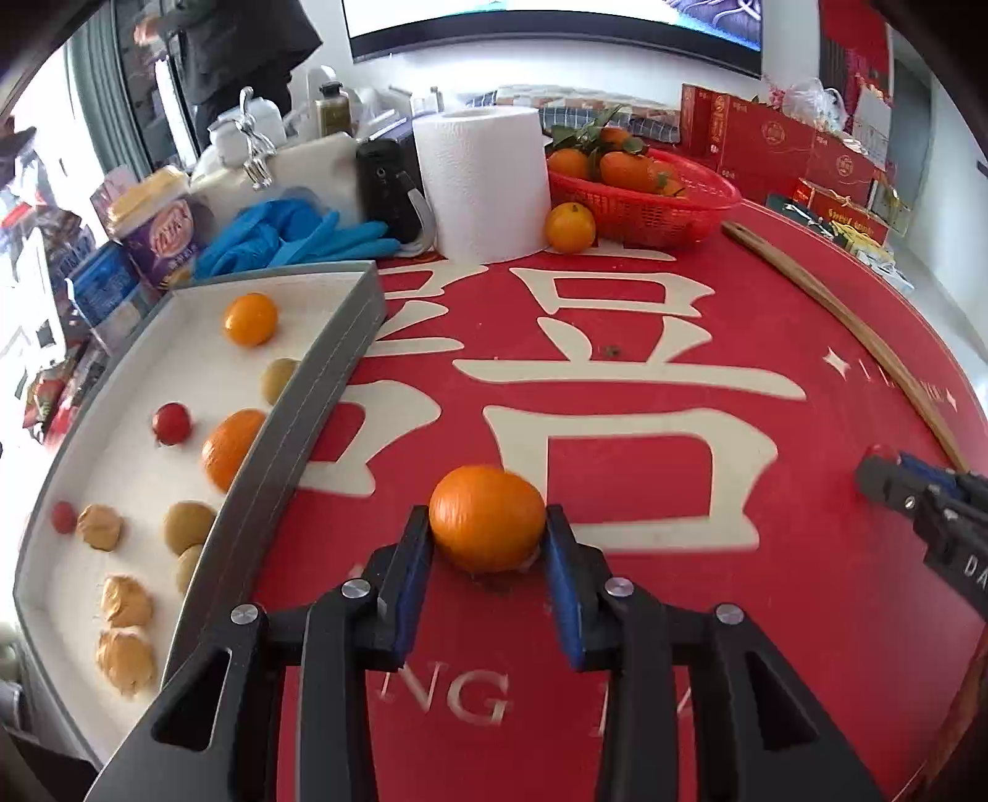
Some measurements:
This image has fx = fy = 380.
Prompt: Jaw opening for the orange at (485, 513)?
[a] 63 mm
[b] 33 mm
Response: b

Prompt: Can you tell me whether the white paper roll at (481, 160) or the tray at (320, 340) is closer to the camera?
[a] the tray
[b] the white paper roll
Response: a

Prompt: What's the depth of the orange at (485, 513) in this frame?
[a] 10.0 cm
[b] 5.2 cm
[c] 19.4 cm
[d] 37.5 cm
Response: a

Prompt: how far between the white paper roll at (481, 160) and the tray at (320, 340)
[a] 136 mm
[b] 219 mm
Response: a

